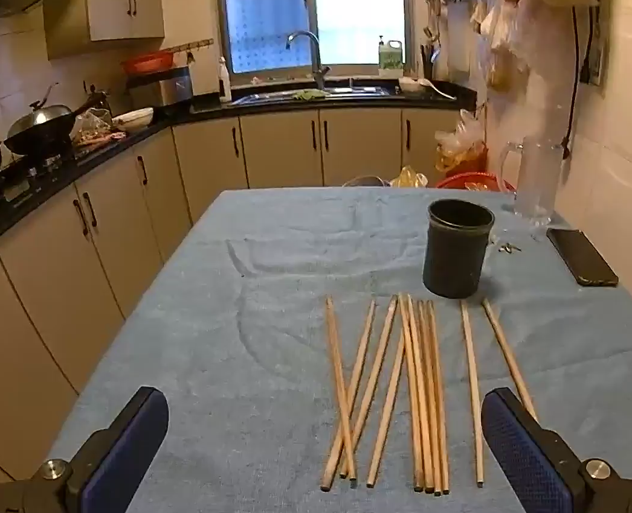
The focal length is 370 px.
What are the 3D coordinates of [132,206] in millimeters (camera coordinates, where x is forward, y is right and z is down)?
(1363, -741, -212)

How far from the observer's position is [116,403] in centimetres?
30.9

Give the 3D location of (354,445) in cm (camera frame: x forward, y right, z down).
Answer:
(26.7, 3.0, 14.9)

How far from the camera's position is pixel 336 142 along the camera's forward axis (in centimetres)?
162.3

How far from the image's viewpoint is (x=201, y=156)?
171.5cm

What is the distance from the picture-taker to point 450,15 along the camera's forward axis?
60.01 inches

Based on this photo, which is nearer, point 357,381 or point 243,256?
point 357,381

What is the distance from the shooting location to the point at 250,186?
178.3 cm

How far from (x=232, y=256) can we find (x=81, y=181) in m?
0.868

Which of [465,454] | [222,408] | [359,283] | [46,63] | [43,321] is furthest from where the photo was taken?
[46,63]

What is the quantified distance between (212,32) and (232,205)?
176.1 cm

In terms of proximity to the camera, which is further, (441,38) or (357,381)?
(441,38)

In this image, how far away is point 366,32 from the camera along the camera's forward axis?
191.3 cm

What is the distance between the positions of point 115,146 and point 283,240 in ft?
3.433

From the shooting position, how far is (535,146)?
0.543 metres

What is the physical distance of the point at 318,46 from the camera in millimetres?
1917

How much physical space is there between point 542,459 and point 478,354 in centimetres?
30.5

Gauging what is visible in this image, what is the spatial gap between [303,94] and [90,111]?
38.06 inches

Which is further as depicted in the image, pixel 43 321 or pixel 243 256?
pixel 43 321

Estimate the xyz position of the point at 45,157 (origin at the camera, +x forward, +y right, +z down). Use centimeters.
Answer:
(110.3, -102.5, -40.0)

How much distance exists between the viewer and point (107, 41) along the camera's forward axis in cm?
141.8

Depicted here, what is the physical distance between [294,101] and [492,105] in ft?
2.755

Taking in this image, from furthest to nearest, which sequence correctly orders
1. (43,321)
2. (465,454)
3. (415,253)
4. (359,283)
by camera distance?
1. (43,321)
2. (415,253)
3. (359,283)
4. (465,454)
